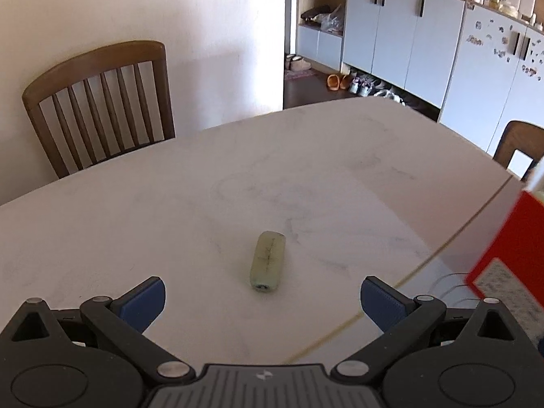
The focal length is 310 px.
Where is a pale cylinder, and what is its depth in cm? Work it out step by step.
Pixel: (268, 262)
Edges: (263, 292), (271, 231)
Apparent span = sqrt((271 - 263)^2 + (292 - 231)^2) = 62 px
Physical span ≈ 5.0 cm
Depth = focal length * physical span / apparent span = 310 * 5.0 / 62 = 25.0 cm
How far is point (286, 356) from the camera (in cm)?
19.1
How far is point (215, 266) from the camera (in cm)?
24.5
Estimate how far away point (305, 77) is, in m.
2.580
